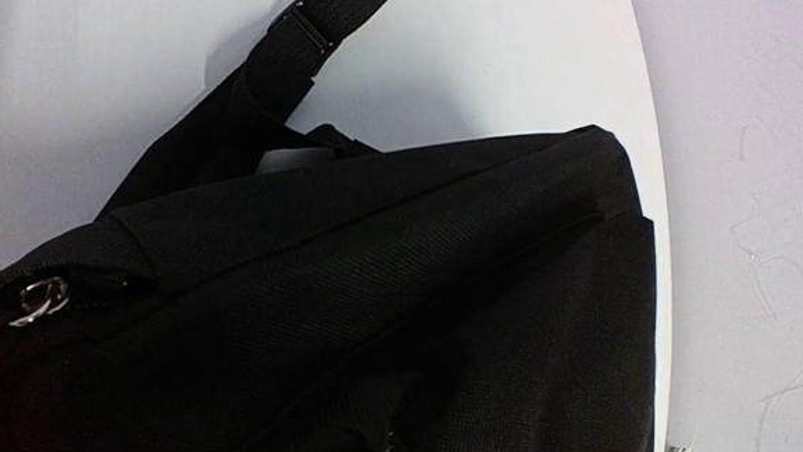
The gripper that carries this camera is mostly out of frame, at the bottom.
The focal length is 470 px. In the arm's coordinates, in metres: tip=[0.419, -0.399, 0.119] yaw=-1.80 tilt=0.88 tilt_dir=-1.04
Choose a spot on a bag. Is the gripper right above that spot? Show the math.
Bag: pixel (366, 351)
Spot straight below the gripper: (194, 362)
Error right in the image ≈ 0.010 m
Error up in the image ≈ 0.020 m
Image right, in the arm's axes = (cos(yaw), sin(yaw)) = (cos(-1.80), sin(-1.80)) = (-0.227, -0.974)
Image up, in the arm's axes = (-sin(yaw), cos(yaw)) = (0.974, -0.227)
Move = error right × image right + error up × image up = 0.010 × (-0.227, -0.974) + 0.020 × (0.974, -0.227) = (0.017, -0.014) m
New position = tip + move = (0.419, -0.399) + (0.017, -0.014) = (0.436, -0.413) m
Length of the move = √(0.017² + (-0.014)²) = 0.022 m
Lined up (within 0.02 m)? 0.022 ≥ 0.02, so no
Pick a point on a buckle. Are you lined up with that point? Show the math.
Buckle: pixel (325, 46)
Spot straight below the gripper: (194, 362)
Error right in the image ≈ 0.054 m
Error up in the image ≈ 0.143 m
Image right, in the arm's axes = (cos(yaw), sin(yaw)) = (cos(-1.80), sin(-1.80)) = (-0.227, -0.974)
Image up, in the arm's axes = (-sin(yaw), cos(yaw)) = (0.974, -0.227)
Move = error right × image right + error up × image up = 0.054 × (-0.227, -0.974) + 0.143 × (0.974, -0.227) = (0.127, -0.085) m
New position = tip + move = (0.419, -0.399) + (0.127, -0.085) = (0.546, -0.484) m
Length of the move = √(0.127² + (-0.085)²) = 0.153 m
Lined up (within 0.02 m)? 0.153 ≥ 0.02, so no
